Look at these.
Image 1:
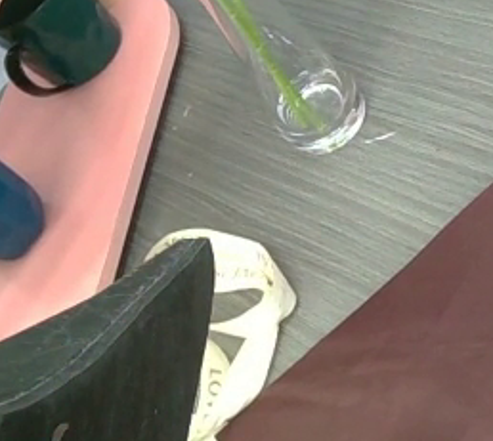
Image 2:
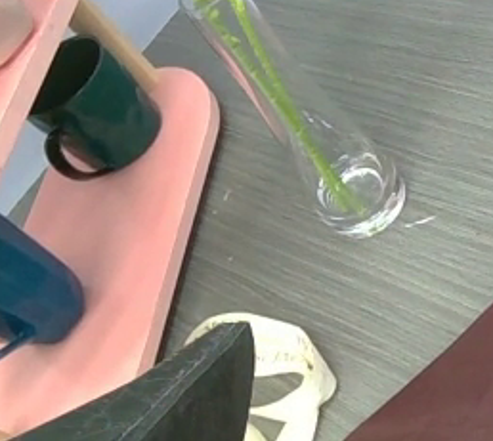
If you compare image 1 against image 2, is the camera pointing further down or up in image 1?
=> down
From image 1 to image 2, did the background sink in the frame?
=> yes
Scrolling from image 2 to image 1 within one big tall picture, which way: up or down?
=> down
